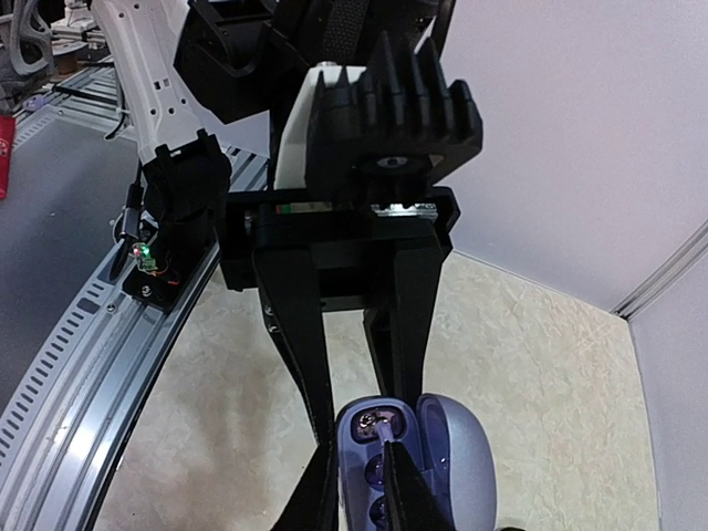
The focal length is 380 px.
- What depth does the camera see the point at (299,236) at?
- ~13.4 cm
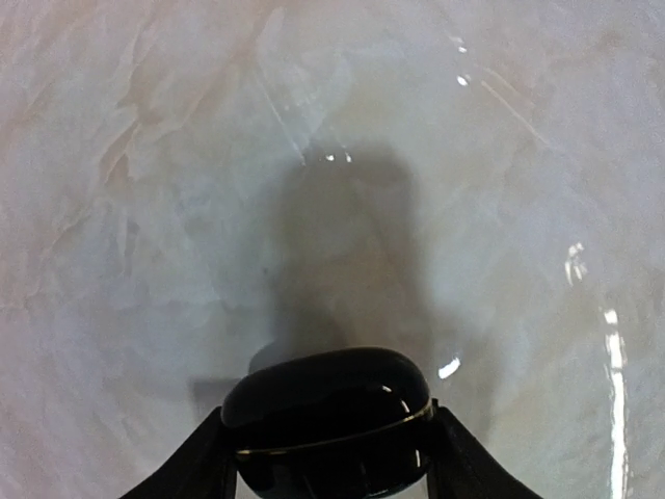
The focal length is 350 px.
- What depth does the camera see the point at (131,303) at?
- ~10.7 cm
